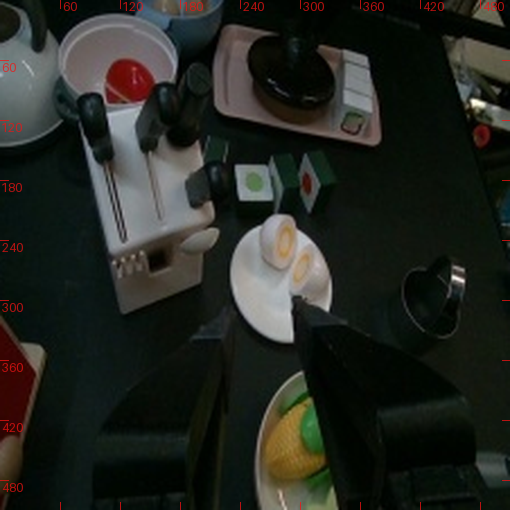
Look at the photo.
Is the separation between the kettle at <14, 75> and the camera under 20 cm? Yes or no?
No.
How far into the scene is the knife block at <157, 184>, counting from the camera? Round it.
22 cm.
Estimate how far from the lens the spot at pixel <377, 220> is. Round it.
42 cm.
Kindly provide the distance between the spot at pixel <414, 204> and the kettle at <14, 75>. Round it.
45 cm.
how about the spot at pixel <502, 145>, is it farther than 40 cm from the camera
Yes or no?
Yes.
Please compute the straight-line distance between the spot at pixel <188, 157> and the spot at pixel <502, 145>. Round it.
95 cm.
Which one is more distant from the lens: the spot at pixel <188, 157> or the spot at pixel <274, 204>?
The spot at pixel <274, 204>.
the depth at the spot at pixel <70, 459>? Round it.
27 cm.
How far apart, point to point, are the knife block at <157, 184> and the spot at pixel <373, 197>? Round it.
29 cm.
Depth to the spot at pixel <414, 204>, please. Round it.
44 cm.
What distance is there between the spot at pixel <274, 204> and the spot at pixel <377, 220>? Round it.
13 cm.
